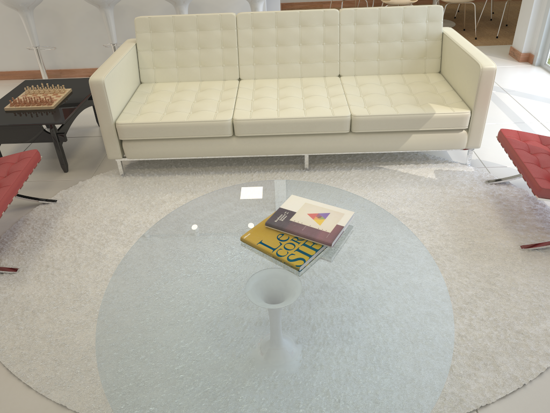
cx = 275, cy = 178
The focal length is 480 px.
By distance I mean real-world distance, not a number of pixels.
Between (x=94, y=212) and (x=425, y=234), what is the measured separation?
203cm

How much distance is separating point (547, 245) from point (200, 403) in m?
2.03

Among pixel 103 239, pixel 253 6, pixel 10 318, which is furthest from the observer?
pixel 253 6

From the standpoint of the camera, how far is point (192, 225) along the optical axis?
2204 millimetres

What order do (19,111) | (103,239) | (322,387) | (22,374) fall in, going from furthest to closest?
(19,111) → (103,239) → (22,374) → (322,387)

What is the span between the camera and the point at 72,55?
5.21 meters

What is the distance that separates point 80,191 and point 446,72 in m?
2.78

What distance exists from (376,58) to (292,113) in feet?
3.21

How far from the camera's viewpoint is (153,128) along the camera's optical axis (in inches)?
124

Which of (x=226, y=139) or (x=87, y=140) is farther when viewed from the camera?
(x=87, y=140)

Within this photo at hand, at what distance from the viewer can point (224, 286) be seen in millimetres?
1859

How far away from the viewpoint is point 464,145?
3.22 meters

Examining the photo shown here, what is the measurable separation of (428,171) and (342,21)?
1.30 meters

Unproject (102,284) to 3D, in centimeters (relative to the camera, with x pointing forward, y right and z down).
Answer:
(247, -90, 55)

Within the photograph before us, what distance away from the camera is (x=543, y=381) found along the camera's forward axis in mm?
1904

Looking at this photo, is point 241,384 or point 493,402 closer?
point 241,384

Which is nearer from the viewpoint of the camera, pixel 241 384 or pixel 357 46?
pixel 241 384

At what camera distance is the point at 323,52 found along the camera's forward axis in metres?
3.67

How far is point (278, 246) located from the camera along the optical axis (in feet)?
6.60

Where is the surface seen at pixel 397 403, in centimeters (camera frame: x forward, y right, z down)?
(141, 36, 67)

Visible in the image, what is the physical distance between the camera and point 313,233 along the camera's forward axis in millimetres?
2037

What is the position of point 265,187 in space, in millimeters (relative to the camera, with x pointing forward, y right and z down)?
(2462, -49, 47)

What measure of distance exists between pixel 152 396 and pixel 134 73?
2688 millimetres
